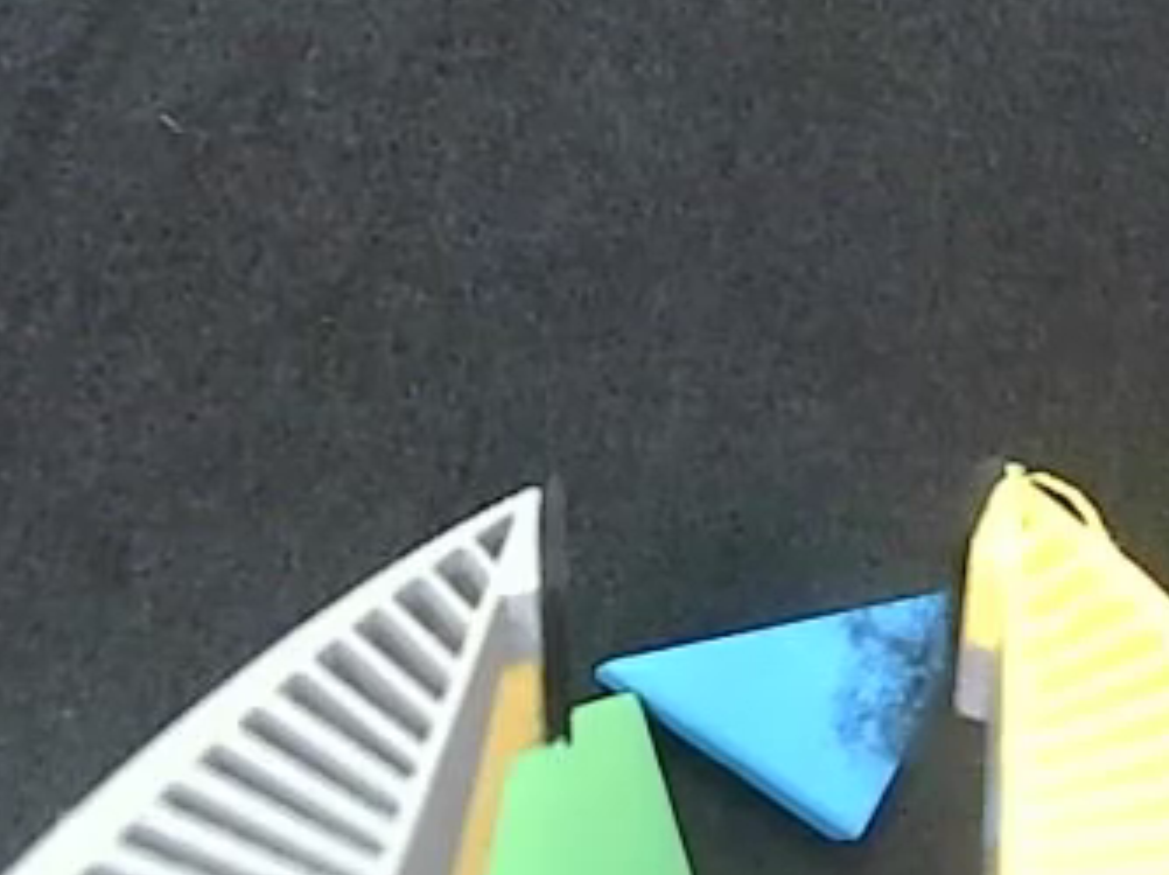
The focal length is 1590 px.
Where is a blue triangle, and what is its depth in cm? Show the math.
Location: (792, 708)
Endpoints: (770, 624), (813, 829)
Apparent span = sqrt((813 - 770)^2 + (829 - 624)^2) = 209 px
Actual span ≈ 2.3 cm
Distance from the camera = focal length * actual span / apparent span = 1590 * 2.3 / 209 = 17.5 cm
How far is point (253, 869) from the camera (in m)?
0.092
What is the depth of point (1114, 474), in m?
0.205
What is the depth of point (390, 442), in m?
0.187
